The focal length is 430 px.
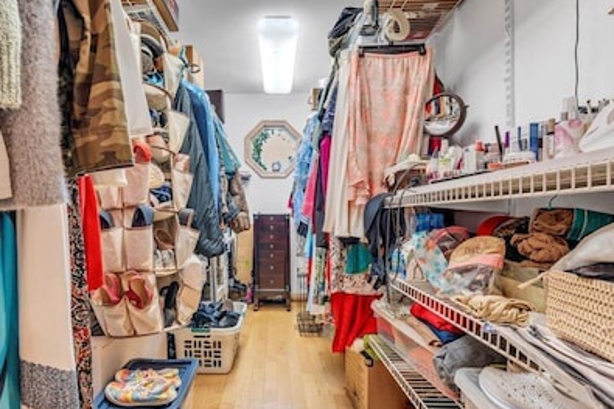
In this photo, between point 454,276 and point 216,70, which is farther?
point 216,70

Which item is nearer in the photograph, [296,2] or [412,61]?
[412,61]

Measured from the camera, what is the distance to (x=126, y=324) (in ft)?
4.96

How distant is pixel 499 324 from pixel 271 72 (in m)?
3.50

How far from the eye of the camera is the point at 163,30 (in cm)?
195

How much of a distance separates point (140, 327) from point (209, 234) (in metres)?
0.71

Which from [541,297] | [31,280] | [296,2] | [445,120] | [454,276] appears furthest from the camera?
[296,2]

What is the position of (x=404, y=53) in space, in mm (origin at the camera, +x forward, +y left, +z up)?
(1887, -403, 636)

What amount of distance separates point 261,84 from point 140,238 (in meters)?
3.56

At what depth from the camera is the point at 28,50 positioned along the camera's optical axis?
0.43 metres

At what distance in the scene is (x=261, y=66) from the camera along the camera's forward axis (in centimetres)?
403

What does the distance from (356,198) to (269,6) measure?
1.81 meters

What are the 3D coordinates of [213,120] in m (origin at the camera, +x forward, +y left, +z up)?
(2.37, 0.54, 0.47)

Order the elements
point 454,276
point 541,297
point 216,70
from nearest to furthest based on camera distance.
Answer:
point 541,297 < point 454,276 < point 216,70

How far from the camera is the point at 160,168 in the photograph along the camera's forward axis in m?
1.70

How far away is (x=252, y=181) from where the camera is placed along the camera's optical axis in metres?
5.14

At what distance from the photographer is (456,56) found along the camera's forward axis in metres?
1.99

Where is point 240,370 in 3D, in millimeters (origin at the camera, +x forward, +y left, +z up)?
(2644, 437, -1066)

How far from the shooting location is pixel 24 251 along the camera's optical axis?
45 cm

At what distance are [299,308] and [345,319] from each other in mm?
2438

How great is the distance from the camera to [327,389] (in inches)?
93.4

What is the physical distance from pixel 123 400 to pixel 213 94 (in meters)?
3.25

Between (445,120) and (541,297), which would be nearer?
(541,297)
